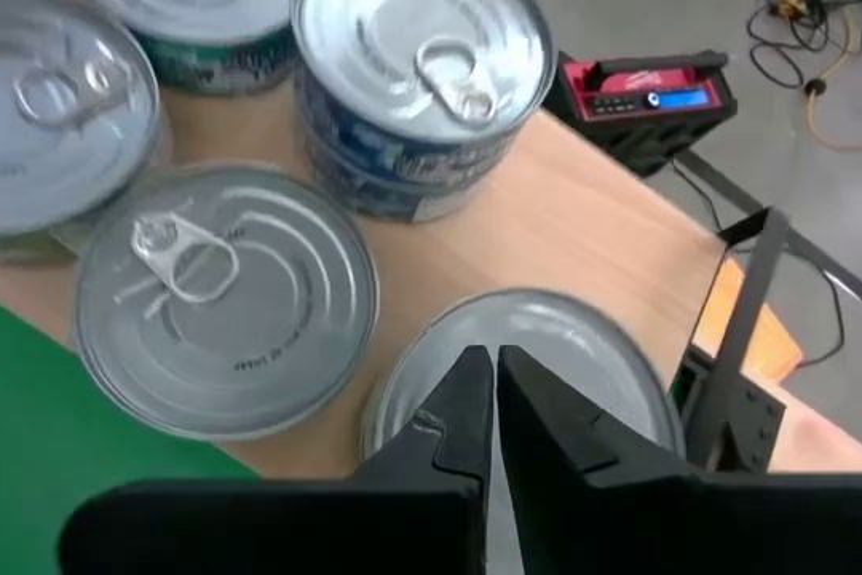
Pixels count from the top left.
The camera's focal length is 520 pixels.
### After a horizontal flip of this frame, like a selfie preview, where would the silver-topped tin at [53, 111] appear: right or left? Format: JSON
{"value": "right"}

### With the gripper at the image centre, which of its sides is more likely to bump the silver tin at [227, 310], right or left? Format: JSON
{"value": "left"}

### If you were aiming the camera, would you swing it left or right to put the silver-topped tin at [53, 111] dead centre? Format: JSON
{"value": "left"}

